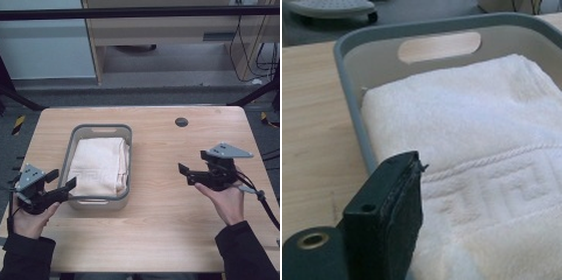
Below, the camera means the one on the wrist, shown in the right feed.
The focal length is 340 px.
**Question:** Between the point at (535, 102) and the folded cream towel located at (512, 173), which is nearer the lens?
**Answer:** folded cream towel located at (512, 173)

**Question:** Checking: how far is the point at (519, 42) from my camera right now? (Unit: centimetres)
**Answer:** 33.0

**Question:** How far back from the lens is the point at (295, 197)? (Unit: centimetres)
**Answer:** 27.8

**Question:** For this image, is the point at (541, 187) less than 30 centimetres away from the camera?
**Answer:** Yes.

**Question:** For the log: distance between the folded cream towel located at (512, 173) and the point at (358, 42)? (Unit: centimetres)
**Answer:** 17.3

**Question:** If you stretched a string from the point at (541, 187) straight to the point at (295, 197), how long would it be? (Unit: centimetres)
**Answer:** 19.0

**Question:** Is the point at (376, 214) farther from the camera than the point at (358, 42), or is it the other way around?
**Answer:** point at (358, 42)

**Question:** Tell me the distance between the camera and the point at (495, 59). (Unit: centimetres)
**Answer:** 31.1

